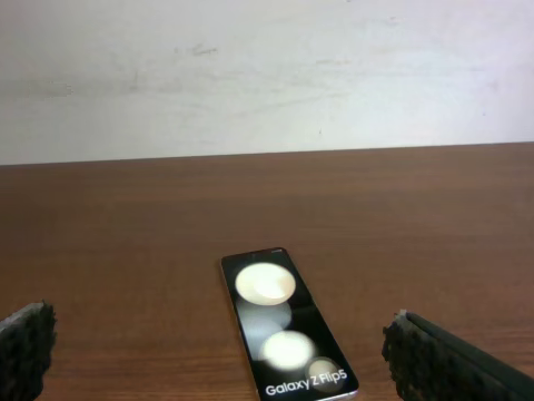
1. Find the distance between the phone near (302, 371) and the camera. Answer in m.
It's roughly 0.261 metres from the lens.
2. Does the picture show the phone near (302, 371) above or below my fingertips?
In the picture, the phone near (302, 371) is below the fingertips.
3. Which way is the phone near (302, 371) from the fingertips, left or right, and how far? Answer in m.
Probably 0.055 metres right.
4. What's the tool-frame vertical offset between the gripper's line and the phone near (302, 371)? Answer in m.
Offset is 0.153 metres down.
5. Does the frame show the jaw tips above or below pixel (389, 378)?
The jaw tips appear above pixel (389, 378) in the frame.
